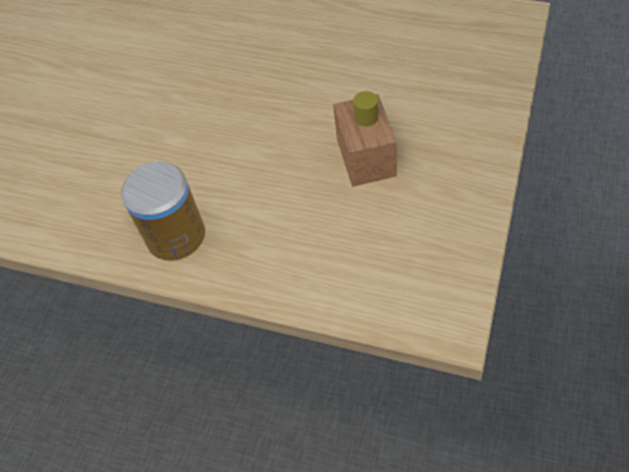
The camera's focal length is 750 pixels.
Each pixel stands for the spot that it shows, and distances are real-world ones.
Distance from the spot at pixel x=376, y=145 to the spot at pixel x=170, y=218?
257 mm.

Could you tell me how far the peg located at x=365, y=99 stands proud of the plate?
32 mm.

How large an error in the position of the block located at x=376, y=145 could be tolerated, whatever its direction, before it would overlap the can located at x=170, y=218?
192 mm.

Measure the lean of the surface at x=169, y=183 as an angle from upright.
90 degrees.

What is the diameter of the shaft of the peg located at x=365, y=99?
30 mm.

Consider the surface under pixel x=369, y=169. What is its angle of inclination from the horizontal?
90 degrees.

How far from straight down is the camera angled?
33 degrees.

